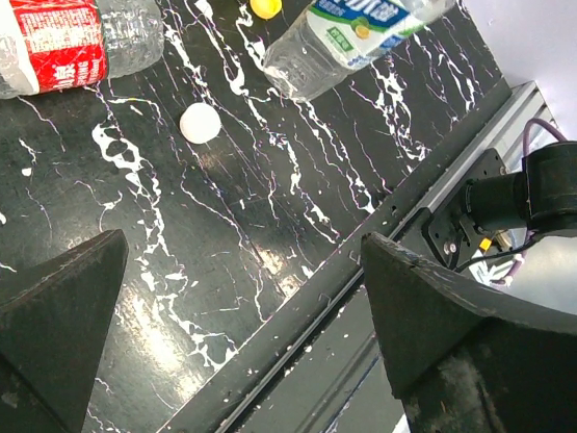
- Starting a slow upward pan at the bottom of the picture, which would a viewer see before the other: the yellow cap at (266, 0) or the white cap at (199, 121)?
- The white cap
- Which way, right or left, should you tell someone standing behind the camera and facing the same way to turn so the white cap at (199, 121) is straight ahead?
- Left
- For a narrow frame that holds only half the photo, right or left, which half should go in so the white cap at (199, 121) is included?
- Left
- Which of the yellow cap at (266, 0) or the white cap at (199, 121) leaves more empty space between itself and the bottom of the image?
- The yellow cap
